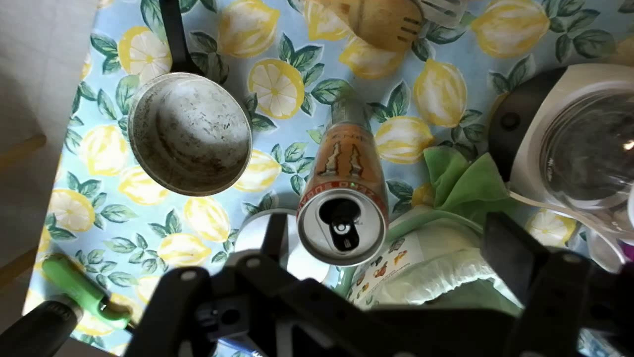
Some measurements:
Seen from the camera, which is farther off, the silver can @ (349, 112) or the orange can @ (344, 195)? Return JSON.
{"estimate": "silver can"}
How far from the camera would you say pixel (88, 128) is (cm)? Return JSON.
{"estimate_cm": 53.4}
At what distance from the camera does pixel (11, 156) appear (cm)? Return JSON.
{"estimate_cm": 125.6}
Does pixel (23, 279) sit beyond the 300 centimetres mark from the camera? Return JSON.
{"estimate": false}
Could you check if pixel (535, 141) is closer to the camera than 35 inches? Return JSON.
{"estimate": true}
